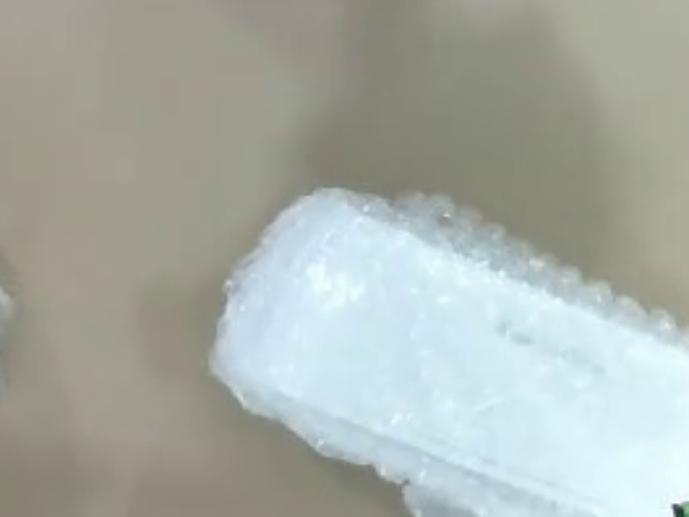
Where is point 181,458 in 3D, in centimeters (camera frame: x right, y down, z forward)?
(-5.5, 6.6, 30.9)

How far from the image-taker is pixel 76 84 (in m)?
0.287

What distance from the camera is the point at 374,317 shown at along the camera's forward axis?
21.6 centimetres

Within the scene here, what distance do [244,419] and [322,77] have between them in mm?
113

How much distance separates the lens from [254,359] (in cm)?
22.3

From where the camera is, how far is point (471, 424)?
21.8 centimetres

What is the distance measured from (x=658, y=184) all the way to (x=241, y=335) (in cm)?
14.8

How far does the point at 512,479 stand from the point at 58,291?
160 millimetres

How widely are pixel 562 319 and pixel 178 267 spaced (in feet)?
0.426

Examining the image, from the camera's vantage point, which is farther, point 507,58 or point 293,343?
point 507,58

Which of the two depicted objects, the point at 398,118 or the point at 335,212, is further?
the point at 398,118

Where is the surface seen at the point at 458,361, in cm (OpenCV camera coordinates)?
(2.6, 2.4, 21.7)

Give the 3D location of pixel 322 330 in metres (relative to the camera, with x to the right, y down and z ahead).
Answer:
(-0.005, 0.016, 0.217)

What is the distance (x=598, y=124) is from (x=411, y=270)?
10.7 centimetres

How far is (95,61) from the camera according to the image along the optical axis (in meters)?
0.286

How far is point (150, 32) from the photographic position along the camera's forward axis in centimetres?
28.5

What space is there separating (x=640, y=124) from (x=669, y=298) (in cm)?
5.8

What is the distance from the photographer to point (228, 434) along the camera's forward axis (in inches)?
12.10

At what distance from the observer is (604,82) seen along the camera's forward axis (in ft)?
0.942

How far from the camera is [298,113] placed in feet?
0.948

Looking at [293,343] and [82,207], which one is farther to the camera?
[82,207]
